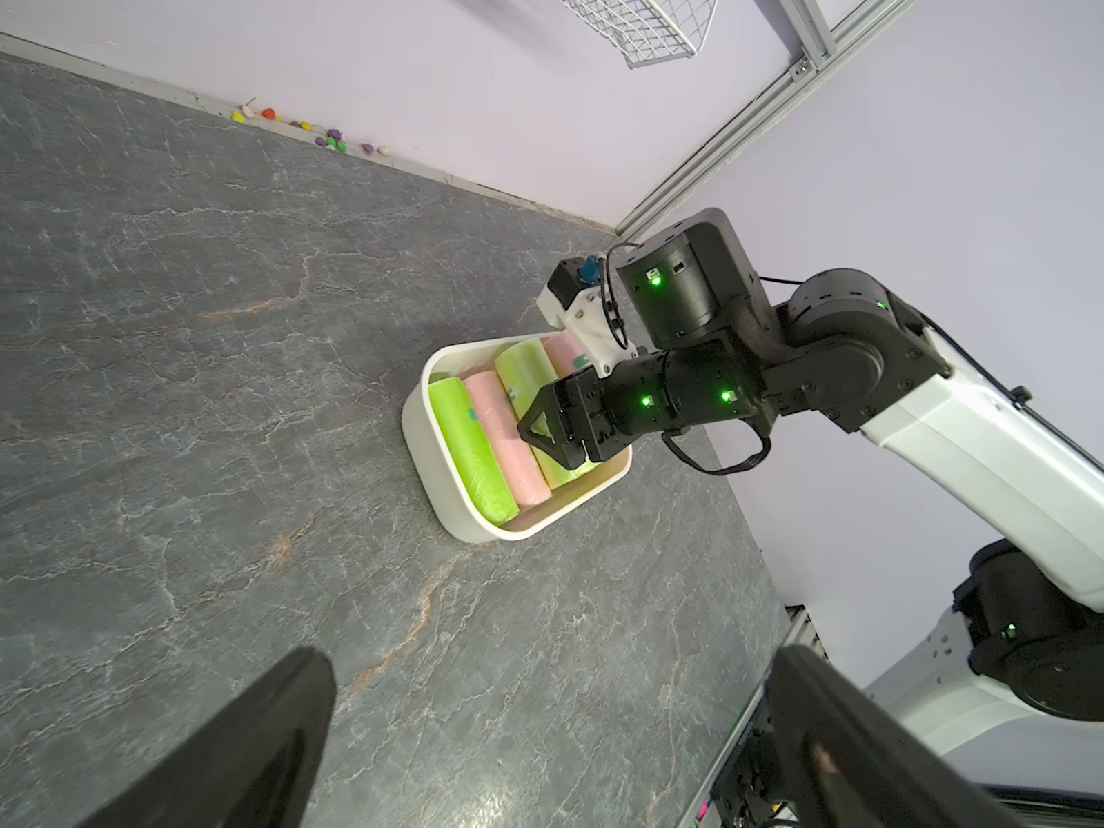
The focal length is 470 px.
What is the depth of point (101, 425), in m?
0.277
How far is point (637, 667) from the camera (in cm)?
48.7
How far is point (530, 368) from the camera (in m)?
0.427
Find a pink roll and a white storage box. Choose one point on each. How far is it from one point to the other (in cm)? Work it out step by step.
Pink roll: at (524, 478), depth ≈ 41.6 cm
White storage box: at (455, 360), depth ≈ 40.8 cm
Difference in the image plane ≈ 11.5 cm
Depth difference = 41.6 - 40.8 = 0.8 cm
Total distance = √(difference in the image plane² + depth difference²) = √(11.5² + 0.8²) = 11.5 cm
